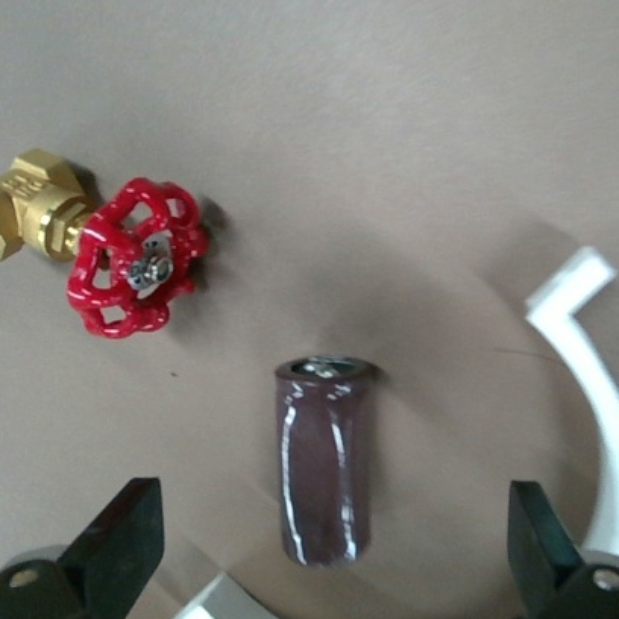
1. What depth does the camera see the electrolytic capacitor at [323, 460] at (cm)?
18.2
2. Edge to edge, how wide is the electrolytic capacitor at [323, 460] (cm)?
3.1
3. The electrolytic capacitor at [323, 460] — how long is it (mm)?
65
